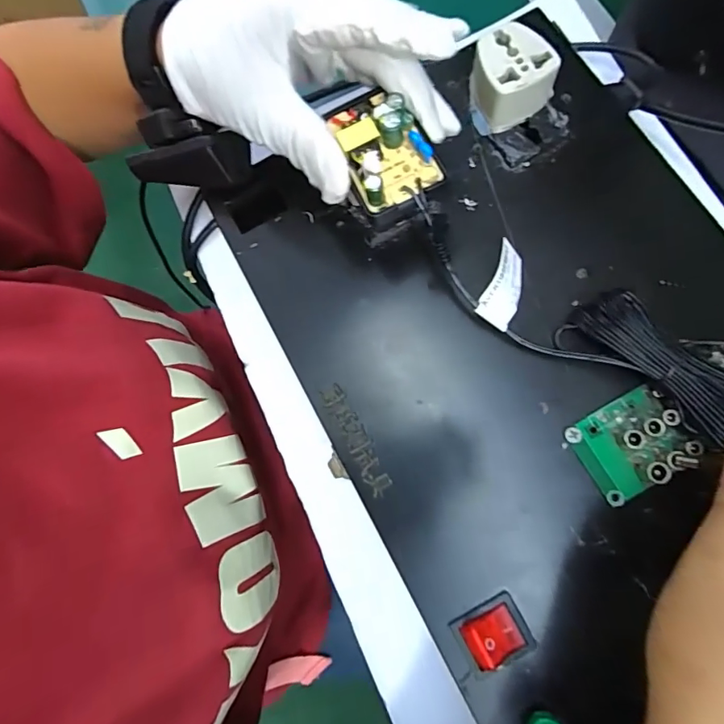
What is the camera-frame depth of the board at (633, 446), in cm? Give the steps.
Opposite edges: (587, 472), (681, 416)
Physical size parallel to the image plane ≈ 4.9 cm
Size in pixels = √((681 - 587)² + (472 - 416)²) = 109 px
Focal length ≈ 480 px
Distance = focal length · physical size / size in pixels = 480 · 4.9 / 109 = 21.6 cm
